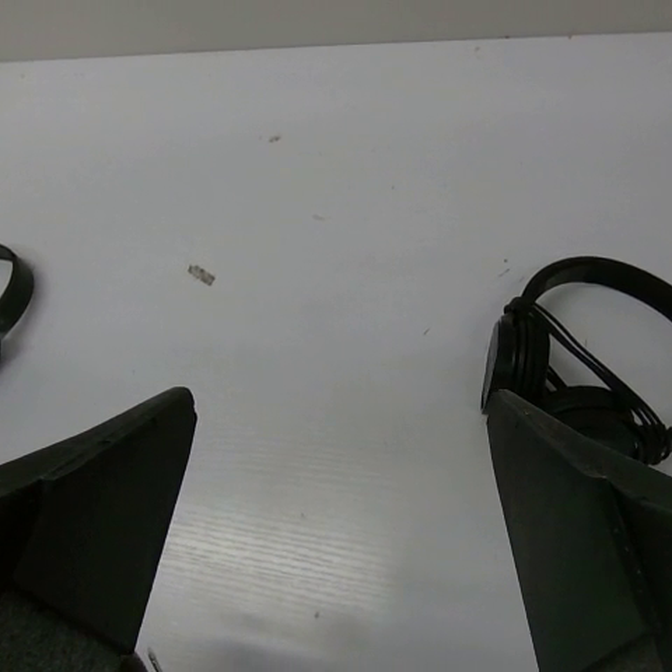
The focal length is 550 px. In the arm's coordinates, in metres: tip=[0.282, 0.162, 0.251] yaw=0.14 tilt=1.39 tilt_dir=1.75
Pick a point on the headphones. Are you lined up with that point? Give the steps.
Headphones: pixel (609, 413)
Where the gripper would land, going straight down: (421, 542)
Offset right in the image ~ 0.114 m
Offset up in the image ~ 0.058 m
Image right, in the arm's axes = (cos(yaw), sin(yaw)) = (cos(0.14), sin(0.14)) = (0.990, 0.140)
Image up, in the arm's axes = (-sin(yaw), cos(yaw)) = (-0.140, 0.990)
Move = offset right * image right + offset up * image up = 0.114 * (0.990, 0.140) + 0.058 * (-0.140, 0.990) = (0.105, 0.073) m
Goal = tip + move = (0.282, 0.162) + (0.105, 0.073) = (0.387, 0.235) m
Length of the move = sqrt(0.105**2 + 0.073**2) = 0.128 m
Lined up (within 0.02 m)? 0.128 >= 0.02, so no
